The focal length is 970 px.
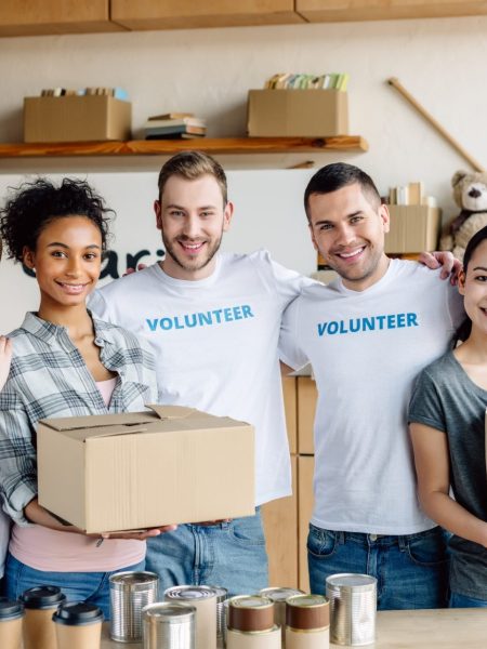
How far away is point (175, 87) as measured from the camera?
434 cm

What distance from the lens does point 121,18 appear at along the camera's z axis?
4.07 metres

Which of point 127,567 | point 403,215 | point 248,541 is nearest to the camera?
point 127,567

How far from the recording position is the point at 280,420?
218cm

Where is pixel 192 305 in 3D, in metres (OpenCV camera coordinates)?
(-0.11, -0.04, 2.08)

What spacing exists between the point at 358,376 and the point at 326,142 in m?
2.20

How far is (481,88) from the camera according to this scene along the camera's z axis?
412cm

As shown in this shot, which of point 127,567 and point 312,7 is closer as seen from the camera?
point 127,567

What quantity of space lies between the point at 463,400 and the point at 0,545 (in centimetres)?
88

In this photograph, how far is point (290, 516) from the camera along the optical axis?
325cm

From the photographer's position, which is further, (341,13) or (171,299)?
(341,13)

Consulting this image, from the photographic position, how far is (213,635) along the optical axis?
4.62ft

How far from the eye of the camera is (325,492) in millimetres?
1984

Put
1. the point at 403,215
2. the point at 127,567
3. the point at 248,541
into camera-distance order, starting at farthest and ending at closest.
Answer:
1. the point at 403,215
2. the point at 248,541
3. the point at 127,567

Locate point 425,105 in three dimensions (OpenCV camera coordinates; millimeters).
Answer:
(775, -932, 4141)

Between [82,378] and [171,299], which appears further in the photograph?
[171,299]

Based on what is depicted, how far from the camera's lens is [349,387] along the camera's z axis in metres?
1.94

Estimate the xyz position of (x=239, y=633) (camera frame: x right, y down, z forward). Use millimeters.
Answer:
(-5, 423, 1332)

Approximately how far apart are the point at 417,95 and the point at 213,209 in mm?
2324

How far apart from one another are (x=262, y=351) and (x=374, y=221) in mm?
370

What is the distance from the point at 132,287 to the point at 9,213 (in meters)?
0.33

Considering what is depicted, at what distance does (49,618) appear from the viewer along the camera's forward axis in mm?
1385

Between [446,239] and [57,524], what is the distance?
8.77 feet
